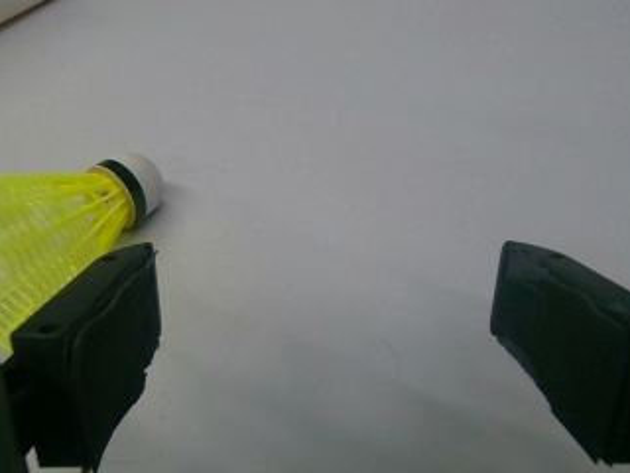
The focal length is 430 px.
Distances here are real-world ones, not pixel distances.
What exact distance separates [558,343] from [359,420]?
5.8cm

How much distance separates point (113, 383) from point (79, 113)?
210mm

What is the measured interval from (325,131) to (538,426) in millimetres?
143

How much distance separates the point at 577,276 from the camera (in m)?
0.077

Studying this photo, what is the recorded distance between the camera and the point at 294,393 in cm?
12.2

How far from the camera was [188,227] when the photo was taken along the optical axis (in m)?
0.167

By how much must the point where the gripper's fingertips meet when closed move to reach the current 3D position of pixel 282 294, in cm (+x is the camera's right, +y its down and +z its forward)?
(-1.3, 1.3, 3.1)

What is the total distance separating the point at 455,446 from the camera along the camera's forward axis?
0.362 ft

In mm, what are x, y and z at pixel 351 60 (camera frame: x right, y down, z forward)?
(20, -100, 244)

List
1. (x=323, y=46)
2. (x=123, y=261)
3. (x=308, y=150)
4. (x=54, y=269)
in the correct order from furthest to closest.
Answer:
(x=323, y=46), (x=308, y=150), (x=54, y=269), (x=123, y=261)

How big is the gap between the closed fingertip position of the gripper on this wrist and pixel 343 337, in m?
0.032

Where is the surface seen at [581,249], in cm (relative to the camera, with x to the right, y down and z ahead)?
(8.9, 0.4, 14.9)

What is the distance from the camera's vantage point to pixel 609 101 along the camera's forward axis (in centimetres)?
20.2

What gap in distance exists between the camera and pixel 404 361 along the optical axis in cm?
12.6

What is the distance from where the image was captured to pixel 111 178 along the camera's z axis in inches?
5.94

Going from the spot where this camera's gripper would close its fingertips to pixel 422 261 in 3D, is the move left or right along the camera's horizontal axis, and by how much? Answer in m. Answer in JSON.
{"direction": "right", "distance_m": 0.035}

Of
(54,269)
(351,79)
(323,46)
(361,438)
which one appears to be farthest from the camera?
(323,46)

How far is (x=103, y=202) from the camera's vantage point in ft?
0.486

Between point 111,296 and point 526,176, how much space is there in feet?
0.524

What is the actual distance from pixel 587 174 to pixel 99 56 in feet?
0.939

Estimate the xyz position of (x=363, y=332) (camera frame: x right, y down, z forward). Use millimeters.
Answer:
(15, 29, 133)

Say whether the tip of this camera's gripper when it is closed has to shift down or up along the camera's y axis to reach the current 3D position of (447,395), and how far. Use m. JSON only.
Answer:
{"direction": "down", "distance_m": 0.037}

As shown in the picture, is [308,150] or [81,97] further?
[81,97]

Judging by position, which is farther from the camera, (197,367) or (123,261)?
(197,367)

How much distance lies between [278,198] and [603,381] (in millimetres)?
128

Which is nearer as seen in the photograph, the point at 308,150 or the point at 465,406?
the point at 465,406

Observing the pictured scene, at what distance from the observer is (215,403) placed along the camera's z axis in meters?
0.121
